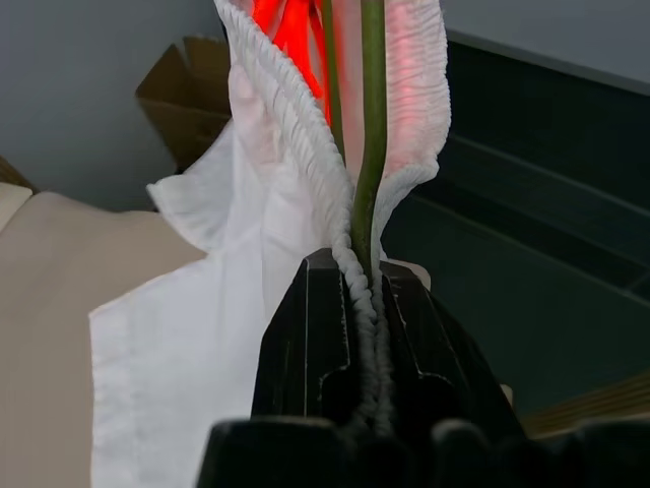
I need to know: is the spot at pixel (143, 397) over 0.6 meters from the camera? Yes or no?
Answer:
No.
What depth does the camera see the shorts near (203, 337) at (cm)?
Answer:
I'd say 33.0 centimeters.
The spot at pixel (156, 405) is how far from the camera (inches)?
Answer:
Close to 12.8 inches.
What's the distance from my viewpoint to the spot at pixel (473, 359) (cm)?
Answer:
I'd say 6.4 centimeters.
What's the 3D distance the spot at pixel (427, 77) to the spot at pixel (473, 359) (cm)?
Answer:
It comes to 8.8 centimeters.
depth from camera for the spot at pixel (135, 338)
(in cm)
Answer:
35.7 centimeters, roughly.
